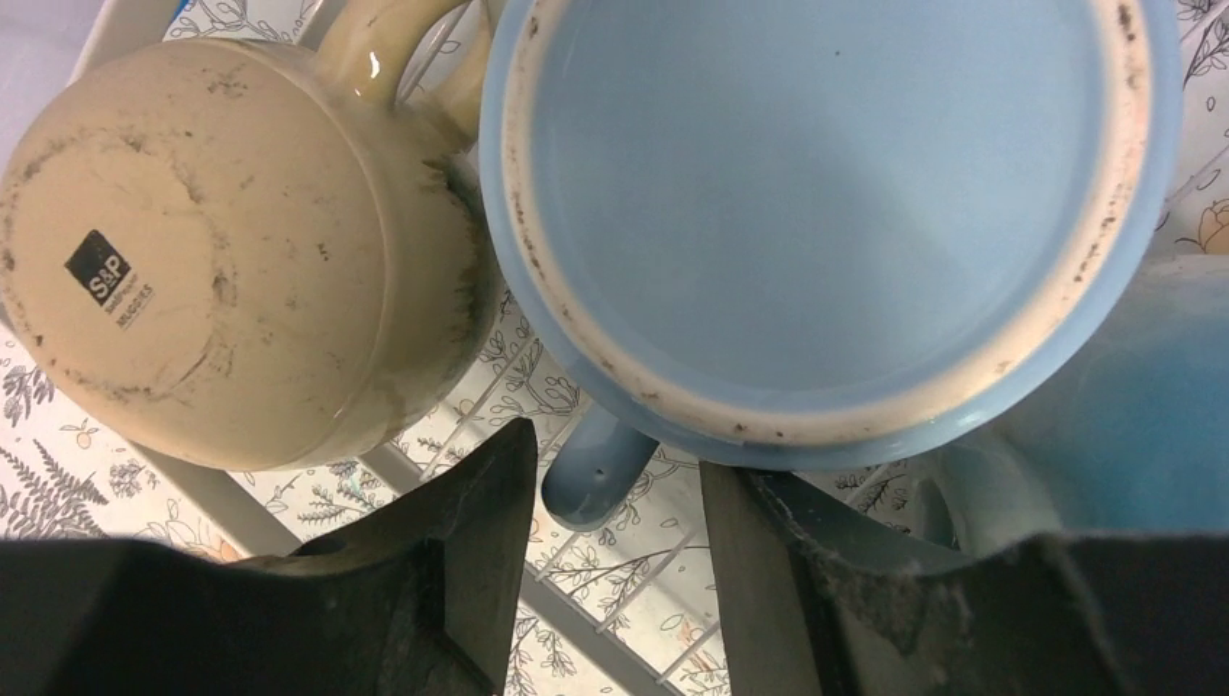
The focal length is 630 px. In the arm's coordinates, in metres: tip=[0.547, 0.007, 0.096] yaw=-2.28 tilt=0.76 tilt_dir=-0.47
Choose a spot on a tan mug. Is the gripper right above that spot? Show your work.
Tan mug: at (250, 276)
Where the gripper would land: (617, 432)
Error right in the picture ≈ -0.059 m
Error up in the picture ≈ 0.038 m
Picture right, in the arm's axes = (cos(yaw), sin(yaw)) = (cos(-2.28), sin(-2.28)) = (-0.651, -0.759)
Picture up, in the arm's axes = (-sin(yaw), cos(yaw)) = (0.759, -0.651)
Move = error right * picture right + error up * picture up = -0.059 * (-0.651, -0.759) + 0.038 * (0.759, -0.651) = (0.067, 0.020) m
New position = tip + move = (0.547, 0.007) + (0.067, 0.020) = (0.614, 0.027) m
Length of the move = sqrt(0.067^2 + 0.020^2) = 0.070 m
Lined up (within 0.02 m)? 0.070 >= 0.02, so no
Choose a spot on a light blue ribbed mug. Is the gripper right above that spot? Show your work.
Light blue ribbed mug: at (821, 192)
Where the gripper would land: (617, 432)
Error right in the picture ≈ 0.041 m
Error up in the picture ≈ 0.051 m
Picture right, in the arm's axes = (cos(yaw), sin(yaw)) = (cos(-2.28), sin(-2.28)) = (-0.651, -0.759)
Picture up, in the arm's axes = (-sin(yaw), cos(yaw)) = (0.759, -0.651)
Move = error right * picture right + error up * picture up = 0.041 * (-0.651, -0.759) + 0.051 * (0.759, -0.651) = (0.012, -0.064) m
New position = tip + move = (0.547, 0.007) + (0.012, -0.064) = (0.559, -0.057) m
Length of the move = sqrt(0.012^2 + (-0.064)^2) = 0.065 m
Lined up (within 0.02 m)? 0.065 >= 0.02, so no
